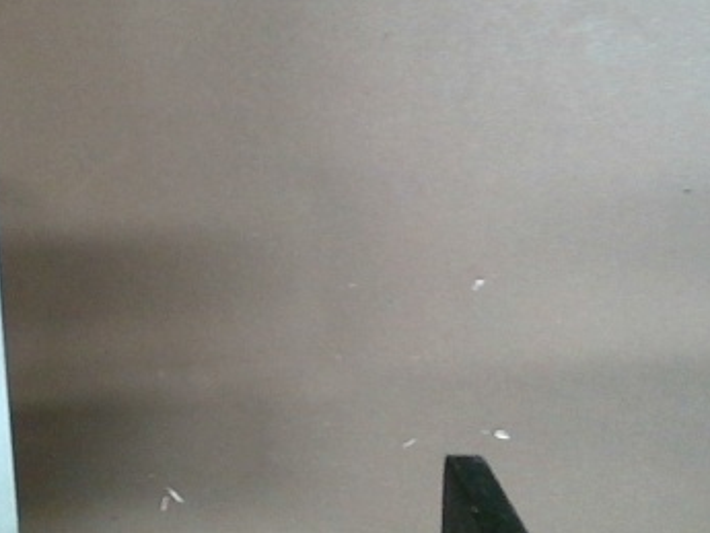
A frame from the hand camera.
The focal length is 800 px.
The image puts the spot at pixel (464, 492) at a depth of 0.14m.
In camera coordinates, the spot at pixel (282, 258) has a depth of 0.28m.
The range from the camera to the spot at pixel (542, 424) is 0.30m.
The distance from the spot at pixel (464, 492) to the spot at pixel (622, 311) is 0.17m.
